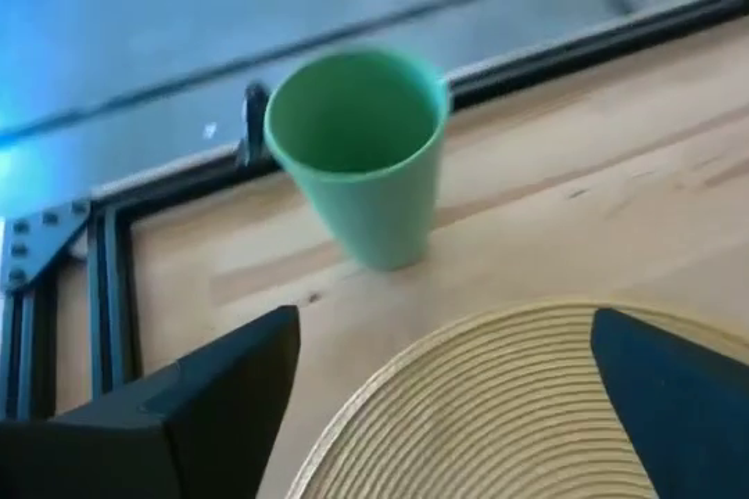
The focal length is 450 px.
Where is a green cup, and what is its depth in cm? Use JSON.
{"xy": [359, 108], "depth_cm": 25.3}
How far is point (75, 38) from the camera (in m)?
1.956
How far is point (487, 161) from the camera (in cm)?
35.6
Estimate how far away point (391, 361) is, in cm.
28.4
